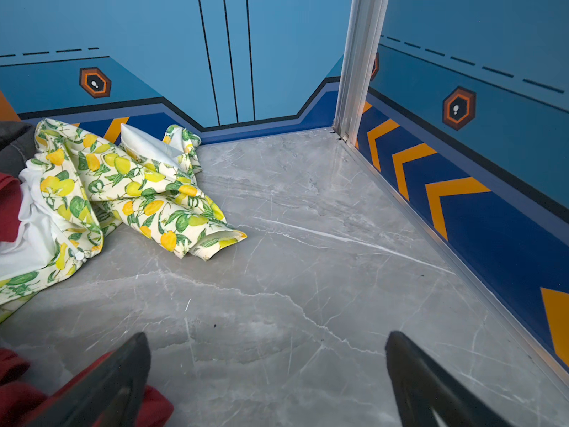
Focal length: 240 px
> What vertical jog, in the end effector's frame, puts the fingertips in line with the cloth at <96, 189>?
2.9 centimeters down.
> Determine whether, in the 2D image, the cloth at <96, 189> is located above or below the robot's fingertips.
Above.
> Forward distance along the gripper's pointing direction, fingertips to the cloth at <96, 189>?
21.7 centimeters.
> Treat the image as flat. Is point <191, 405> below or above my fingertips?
Below.
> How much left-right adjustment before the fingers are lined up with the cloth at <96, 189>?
21.0 centimeters to the left.
